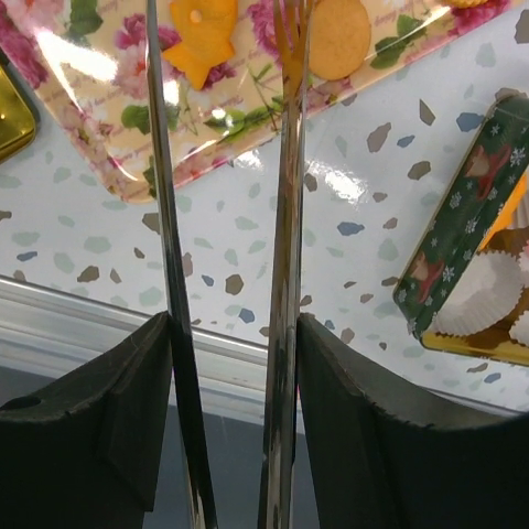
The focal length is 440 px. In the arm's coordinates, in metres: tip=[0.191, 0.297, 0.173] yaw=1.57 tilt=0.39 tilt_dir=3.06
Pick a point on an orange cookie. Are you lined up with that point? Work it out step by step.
Orange cookie: pixel (341, 30)
Spot straight below the gripper: (228, 182)
Offset right in the image ~ 0.064 m
Offset up in the image ~ 0.091 m
Image right, in the arm's axes = (cos(yaw), sin(yaw)) = (cos(1.57), sin(1.57)) = (0.001, 1.000)
Image up, in the arm's axes = (-sin(yaw), cos(yaw)) = (-1.000, 0.001)
Move = offset right * image right + offset up * image up = 0.064 * (0.001, 1.000) + 0.091 * (-1.000, 0.001) = (-0.091, 0.064) m
Goal = tip + move = (0.191, 0.297) + (-0.091, 0.064) = (0.100, 0.361) m
Length of the move = sqrt((-0.091)**2 + 0.064**2) = 0.111 m
Lined up (within 0.02 m)? 0.111 >= 0.02, so no
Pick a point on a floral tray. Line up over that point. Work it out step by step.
Floral tray: pixel (78, 50)
Spot straight below the gripper: (228, 182)
Offset right in the image ~ -0.084 m
Offset up in the image ~ 0.082 m
Image right, in the arm's axes = (cos(yaw), sin(yaw)) = (cos(1.57), sin(1.57)) = (0.001, 1.000)
Image up, in the arm's axes = (-sin(yaw), cos(yaw)) = (-1.000, 0.001)
Move = offset right * image right + offset up * image up = -0.084 * (0.001, 1.000) + 0.082 * (-1.000, 0.001) = (-0.082, -0.084) m
Goal = tip + move = (0.191, 0.297) + (-0.082, -0.084) = (0.109, 0.213) m
Length of the move = sqrt((-0.082)**2 + (-0.084)**2) = 0.117 m
Lined up already (within 0.02 m)? 0.117 >= 0.02, so no
